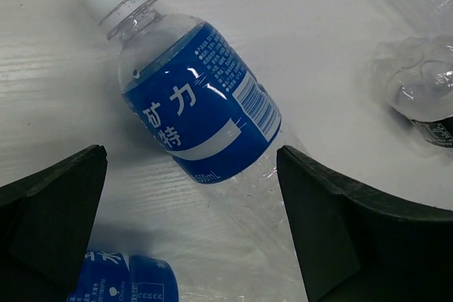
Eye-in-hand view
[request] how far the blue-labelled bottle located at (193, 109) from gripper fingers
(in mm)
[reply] approx 22 mm
